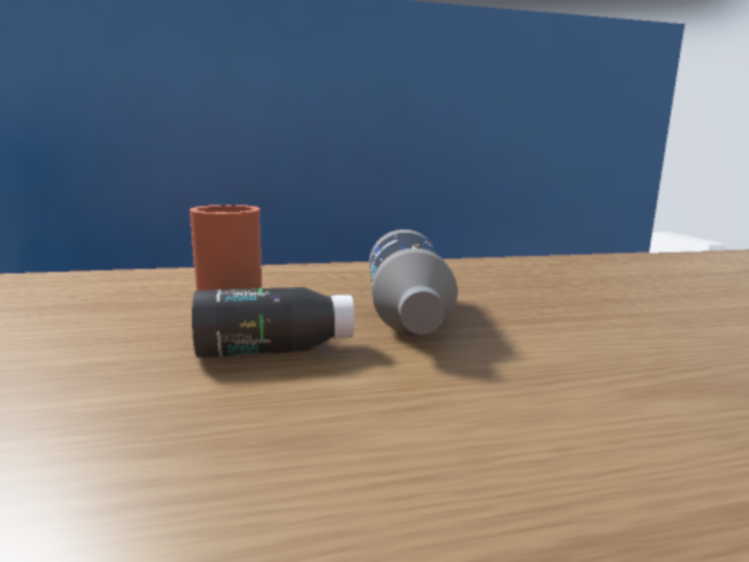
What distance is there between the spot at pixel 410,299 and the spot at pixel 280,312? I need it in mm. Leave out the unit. 85
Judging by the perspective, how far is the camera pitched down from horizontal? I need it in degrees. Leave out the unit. 15
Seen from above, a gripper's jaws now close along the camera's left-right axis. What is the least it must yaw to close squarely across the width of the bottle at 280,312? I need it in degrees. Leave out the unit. 78
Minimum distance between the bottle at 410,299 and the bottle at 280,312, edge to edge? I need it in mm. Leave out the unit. 21
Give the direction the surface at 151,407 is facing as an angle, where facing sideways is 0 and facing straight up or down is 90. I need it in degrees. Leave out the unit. 90
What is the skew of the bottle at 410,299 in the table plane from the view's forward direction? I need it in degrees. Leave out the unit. 2
